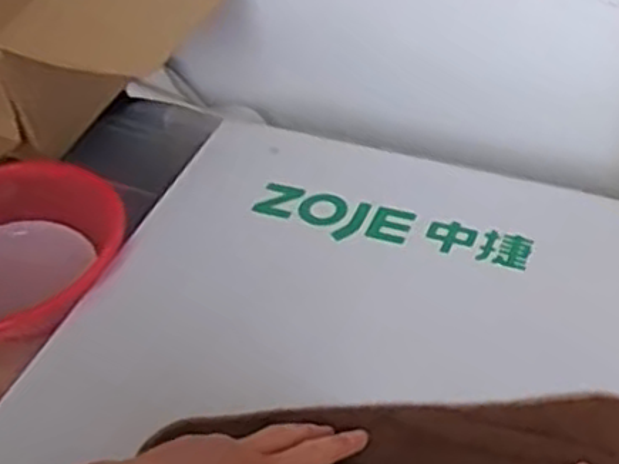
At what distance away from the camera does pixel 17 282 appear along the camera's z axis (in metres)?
0.708

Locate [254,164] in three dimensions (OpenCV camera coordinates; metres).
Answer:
(-0.038, -0.051, 0.730)

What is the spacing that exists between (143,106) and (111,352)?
0.342 meters

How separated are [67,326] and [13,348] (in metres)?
0.066

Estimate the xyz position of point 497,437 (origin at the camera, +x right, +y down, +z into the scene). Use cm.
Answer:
(12.0, 13.3, 53.5)

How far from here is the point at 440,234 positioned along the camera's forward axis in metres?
0.675

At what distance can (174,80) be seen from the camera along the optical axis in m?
0.907

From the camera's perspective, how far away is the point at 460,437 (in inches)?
21.21

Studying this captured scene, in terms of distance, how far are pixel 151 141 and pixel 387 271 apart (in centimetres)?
35.6

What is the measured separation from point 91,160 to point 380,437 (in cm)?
48.1

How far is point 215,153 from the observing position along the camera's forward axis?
0.737 metres

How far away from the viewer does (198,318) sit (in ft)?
2.141

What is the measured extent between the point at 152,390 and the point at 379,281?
0.180m

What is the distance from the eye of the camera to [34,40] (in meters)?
0.825

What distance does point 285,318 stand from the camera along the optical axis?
2.157 feet

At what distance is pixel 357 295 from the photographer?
2.192ft

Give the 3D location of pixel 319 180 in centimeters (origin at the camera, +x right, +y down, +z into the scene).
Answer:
(1.3, -4.0, 72.9)

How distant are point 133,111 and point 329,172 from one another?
0.824ft
